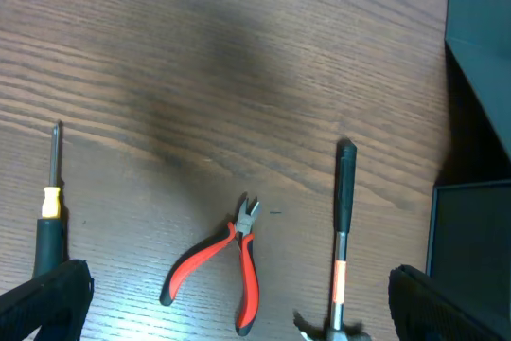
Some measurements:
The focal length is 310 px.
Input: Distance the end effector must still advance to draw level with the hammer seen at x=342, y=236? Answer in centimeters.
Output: The hammer seen at x=342, y=236: 14.9 cm.
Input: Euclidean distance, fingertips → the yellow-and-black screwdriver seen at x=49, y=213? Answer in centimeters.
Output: About 19.5 cm straight-line.
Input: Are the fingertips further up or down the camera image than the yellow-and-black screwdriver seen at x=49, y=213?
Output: In the camera image, the fingertips appear further down.
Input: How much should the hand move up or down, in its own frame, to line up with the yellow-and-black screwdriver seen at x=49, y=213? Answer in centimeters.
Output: You'd move 5.7 cm down.
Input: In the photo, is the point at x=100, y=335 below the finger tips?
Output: Yes.
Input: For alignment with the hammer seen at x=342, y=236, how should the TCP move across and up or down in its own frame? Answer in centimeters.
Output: You'd move 9.0 cm right and 10.0 cm down.
